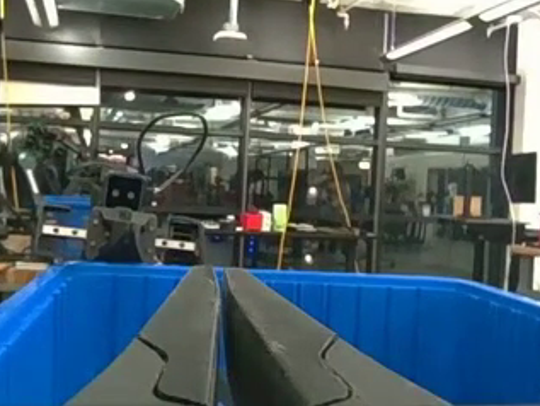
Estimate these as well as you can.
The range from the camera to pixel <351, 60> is 5.5 m.
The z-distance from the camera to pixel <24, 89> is 5.0 m.
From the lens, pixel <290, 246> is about 5.0 m away.
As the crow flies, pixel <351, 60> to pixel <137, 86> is 2.1 m.
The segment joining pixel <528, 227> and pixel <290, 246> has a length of 1.8 m.
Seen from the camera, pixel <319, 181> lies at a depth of 5.4 m.
